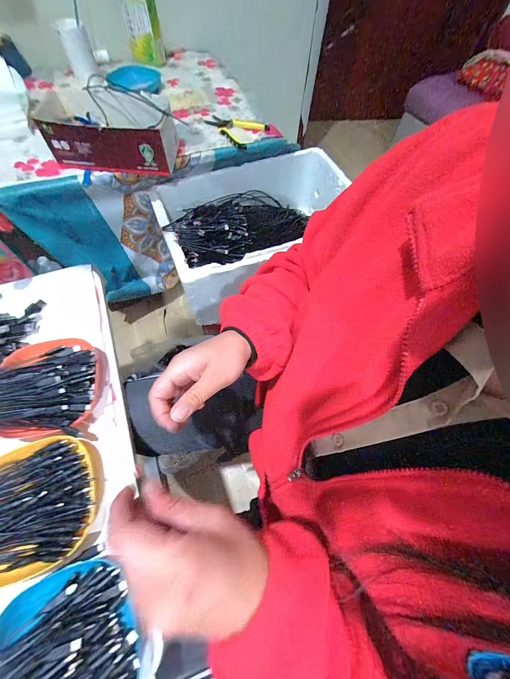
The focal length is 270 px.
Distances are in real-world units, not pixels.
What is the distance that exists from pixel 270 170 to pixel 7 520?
0.902 metres

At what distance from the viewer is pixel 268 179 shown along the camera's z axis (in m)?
0.795

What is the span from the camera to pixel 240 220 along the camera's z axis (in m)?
0.674

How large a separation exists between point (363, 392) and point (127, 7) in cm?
109.7

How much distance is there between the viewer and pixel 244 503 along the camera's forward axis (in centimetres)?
73.4

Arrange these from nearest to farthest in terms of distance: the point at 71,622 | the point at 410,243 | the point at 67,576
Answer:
the point at 410,243
the point at 71,622
the point at 67,576

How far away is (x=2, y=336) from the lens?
41.2 cm

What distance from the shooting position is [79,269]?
50.4cm

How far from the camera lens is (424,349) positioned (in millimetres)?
169

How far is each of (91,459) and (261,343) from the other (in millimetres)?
259

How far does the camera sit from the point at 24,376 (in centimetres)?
37.0

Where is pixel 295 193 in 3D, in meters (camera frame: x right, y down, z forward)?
(0.132, -0.471, 0.863)

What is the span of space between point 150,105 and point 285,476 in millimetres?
715

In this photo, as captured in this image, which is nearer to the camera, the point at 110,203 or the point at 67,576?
the point at 67,576

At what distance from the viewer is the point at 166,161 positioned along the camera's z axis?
590 mm

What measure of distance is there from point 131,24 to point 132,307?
816mm

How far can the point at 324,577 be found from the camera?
0.643 feet

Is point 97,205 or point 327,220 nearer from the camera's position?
point 327,220

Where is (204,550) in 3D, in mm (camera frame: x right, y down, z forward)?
(-31, 129, 163)

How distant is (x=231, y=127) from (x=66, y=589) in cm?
90.1

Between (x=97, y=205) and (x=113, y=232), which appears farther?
(x=113, y=232)

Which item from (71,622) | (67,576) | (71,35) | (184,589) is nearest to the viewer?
(184,589)

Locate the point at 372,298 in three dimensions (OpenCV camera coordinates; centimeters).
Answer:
(10.1, -3.6, 23.0)
